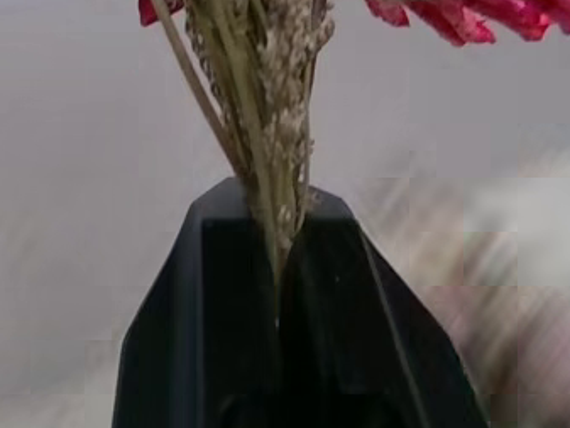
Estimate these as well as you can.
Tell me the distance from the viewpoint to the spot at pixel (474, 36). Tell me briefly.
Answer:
Approximately 10.5 centimeters.
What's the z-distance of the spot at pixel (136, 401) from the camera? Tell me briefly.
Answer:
About 6.3 centimeters.
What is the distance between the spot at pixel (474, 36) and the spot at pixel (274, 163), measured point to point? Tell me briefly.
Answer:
Somewhere around 4.8 centimeters.
